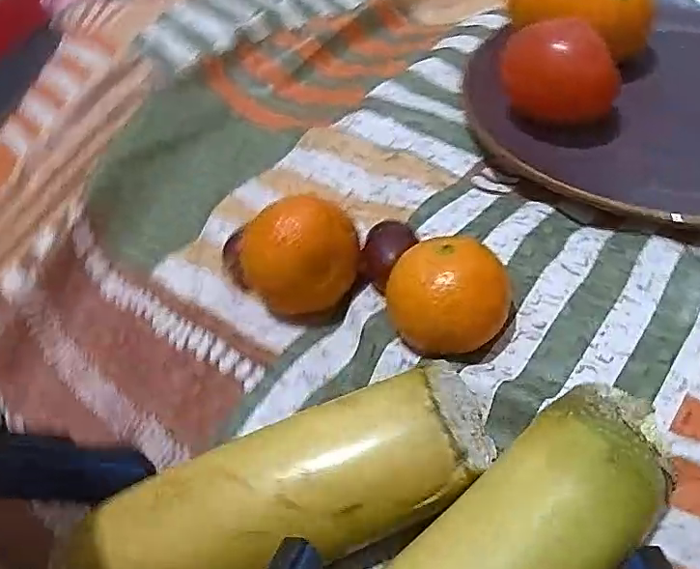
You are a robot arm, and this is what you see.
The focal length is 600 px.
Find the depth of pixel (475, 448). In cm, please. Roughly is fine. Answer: Roughly 12 cm from the viewpoint.
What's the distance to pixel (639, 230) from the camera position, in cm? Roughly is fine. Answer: It's roughly 17 cm from the lens.
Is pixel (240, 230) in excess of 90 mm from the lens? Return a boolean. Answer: True
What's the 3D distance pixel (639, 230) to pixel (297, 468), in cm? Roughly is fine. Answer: Best guess: 13 cm.
